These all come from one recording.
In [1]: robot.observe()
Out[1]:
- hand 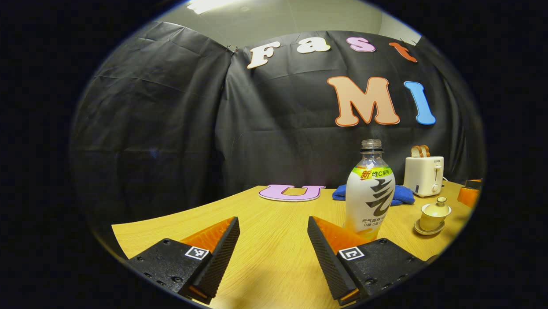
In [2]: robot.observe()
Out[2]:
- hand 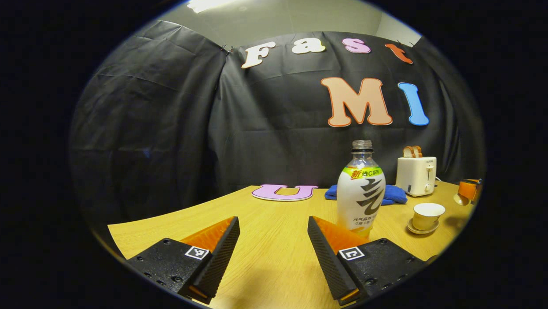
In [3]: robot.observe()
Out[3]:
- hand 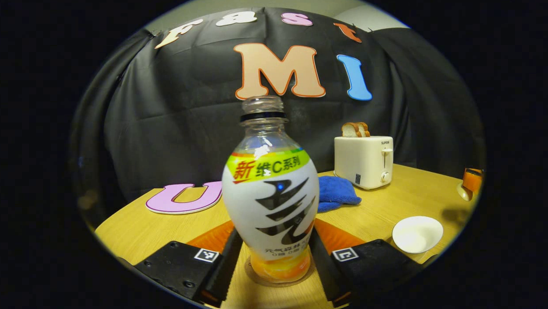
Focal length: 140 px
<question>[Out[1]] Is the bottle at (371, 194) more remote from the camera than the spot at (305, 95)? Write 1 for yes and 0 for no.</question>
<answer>0</answer>
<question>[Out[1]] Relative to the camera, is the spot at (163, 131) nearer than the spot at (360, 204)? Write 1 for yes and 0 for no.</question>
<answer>0</answer>
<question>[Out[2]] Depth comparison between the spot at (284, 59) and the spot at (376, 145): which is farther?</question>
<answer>spot at (284, 59)</answer>
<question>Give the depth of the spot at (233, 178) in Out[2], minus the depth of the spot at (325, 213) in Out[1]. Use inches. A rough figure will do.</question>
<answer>19</answer>
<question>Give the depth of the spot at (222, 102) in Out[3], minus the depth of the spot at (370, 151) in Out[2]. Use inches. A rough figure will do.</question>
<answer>15</answer>
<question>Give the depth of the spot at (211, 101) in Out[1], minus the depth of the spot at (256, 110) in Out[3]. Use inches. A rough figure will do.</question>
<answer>31</answer>
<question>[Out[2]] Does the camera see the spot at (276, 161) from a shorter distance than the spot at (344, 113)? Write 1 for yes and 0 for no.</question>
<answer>0</answer>
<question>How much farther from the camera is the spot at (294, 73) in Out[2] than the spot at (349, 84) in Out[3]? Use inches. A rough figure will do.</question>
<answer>8</answer>
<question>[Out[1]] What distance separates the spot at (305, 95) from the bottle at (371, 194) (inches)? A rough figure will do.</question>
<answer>30</answer>
